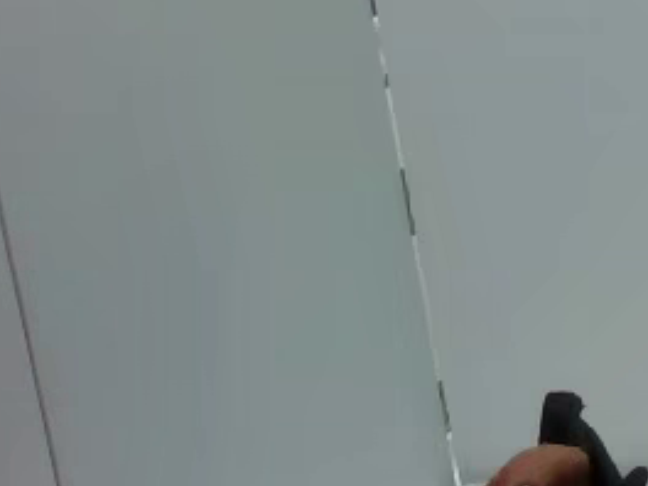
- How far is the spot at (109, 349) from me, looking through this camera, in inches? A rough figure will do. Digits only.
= 26
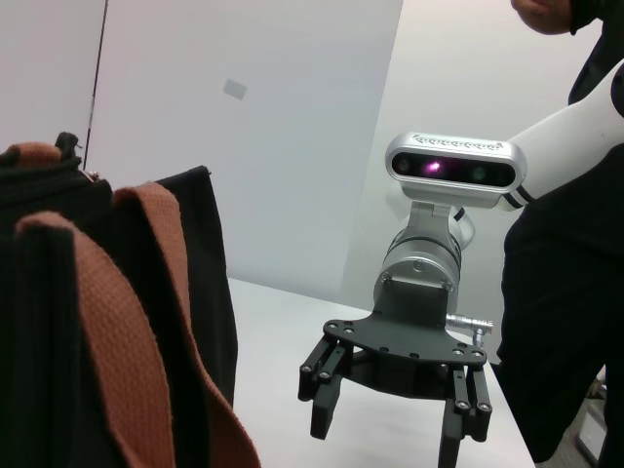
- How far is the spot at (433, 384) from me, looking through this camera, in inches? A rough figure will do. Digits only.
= 13
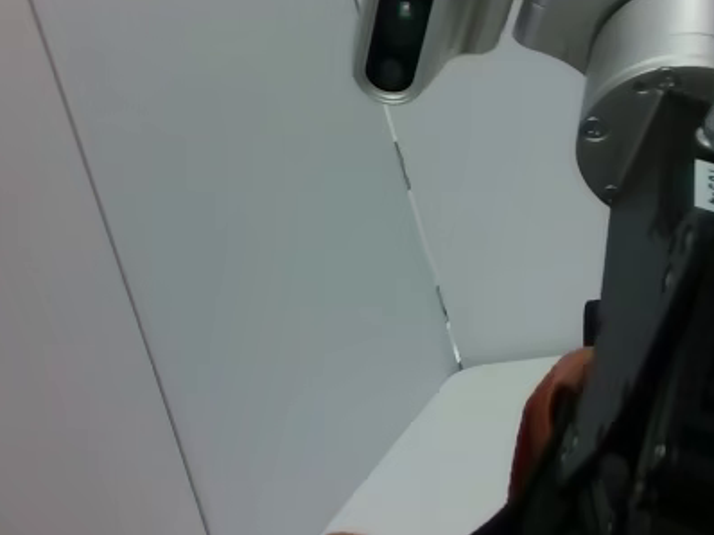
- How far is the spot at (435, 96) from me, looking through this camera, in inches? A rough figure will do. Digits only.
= 36
